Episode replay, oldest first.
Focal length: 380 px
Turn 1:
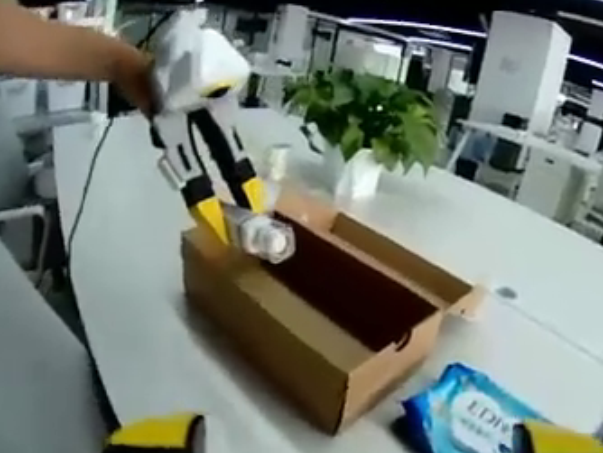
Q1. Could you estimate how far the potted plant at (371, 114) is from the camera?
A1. 78.2 cm.

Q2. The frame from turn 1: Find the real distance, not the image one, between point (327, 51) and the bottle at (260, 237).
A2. 683.9 cm.

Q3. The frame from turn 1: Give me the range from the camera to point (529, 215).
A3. 100.1 cm.

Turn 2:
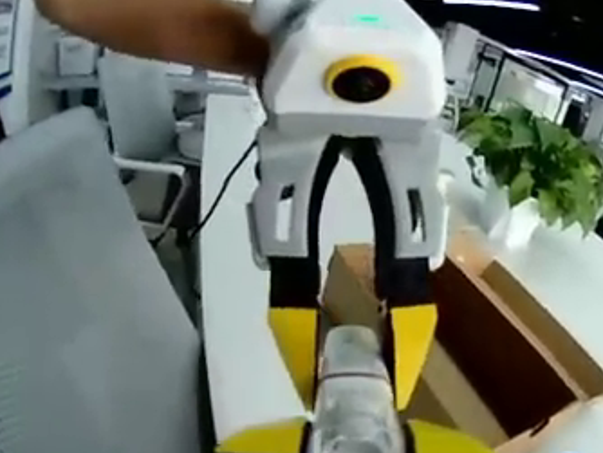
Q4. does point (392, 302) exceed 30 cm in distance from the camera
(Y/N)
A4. N.

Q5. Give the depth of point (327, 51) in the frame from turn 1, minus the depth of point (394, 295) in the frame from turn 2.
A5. 619.4 cm.

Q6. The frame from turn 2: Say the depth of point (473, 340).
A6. 40.8 cm.

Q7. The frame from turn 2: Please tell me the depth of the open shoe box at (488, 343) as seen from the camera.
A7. 38.8 cm.

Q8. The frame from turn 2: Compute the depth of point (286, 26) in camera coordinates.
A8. 13.6 cm.

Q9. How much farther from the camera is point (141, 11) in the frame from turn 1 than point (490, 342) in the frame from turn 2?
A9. 525.8 cm.

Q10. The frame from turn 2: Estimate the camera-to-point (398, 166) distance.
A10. 16.9 cm.

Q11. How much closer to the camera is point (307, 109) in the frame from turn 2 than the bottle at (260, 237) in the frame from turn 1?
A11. 15.8 cm.

